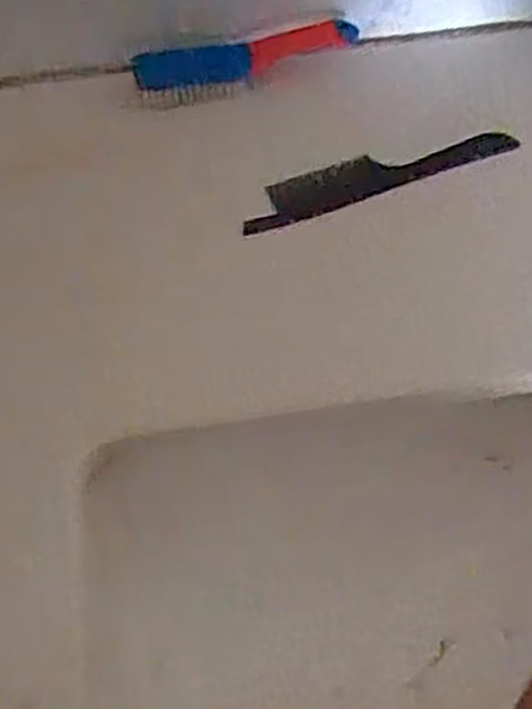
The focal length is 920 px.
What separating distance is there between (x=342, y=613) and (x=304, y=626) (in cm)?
2.5

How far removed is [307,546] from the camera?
0.594 meters

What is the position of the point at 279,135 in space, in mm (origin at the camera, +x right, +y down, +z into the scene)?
(10, -156, 652)

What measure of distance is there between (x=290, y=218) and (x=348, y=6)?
178 mm

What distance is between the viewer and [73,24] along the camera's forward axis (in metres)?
0.645

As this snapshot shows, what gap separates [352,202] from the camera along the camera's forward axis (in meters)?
0.603

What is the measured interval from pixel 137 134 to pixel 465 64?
9.76 inches

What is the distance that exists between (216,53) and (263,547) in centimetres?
33.5

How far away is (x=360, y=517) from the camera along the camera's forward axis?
23.55 inches

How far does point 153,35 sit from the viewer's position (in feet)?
2.193

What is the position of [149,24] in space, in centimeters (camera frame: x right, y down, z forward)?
(-8.3, -23.7, 65.7)

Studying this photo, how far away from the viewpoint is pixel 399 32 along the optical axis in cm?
67.9

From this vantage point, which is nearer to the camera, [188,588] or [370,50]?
[188,588]

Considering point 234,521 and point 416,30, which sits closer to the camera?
point 234,521

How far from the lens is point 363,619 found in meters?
0.590

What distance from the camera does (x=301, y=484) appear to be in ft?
1.954

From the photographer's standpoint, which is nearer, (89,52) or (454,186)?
(454,186)

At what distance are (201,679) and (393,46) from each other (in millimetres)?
456

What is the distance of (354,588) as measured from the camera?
1.950 ft

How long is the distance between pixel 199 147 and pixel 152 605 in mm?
306

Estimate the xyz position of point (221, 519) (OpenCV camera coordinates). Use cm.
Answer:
(-2.7, 10.2, 58.7)
